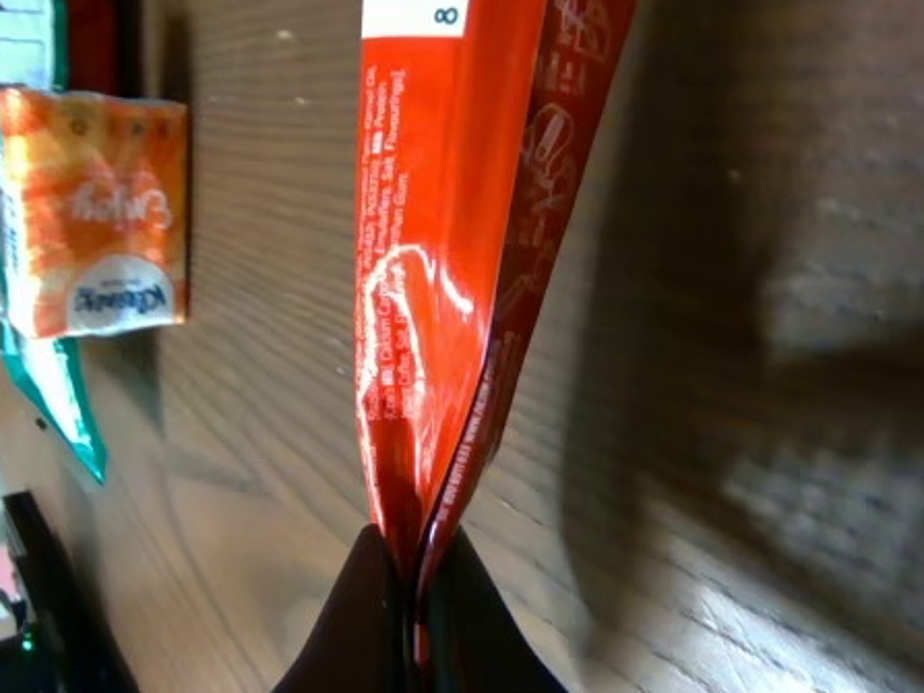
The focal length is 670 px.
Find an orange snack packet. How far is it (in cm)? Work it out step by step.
Pixel: (94, 253)
Edges: (90, 94), (90, 334)
Span in the image = 334 − 94 = 240 px
Actual span ≈ 7.3 cm
Distance = focal length × actual span / span in the image = 670 × 7.3 / 240 = 20.4 cm
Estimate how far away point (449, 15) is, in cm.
6.3
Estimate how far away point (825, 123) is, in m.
0.08
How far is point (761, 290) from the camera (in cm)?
8.4
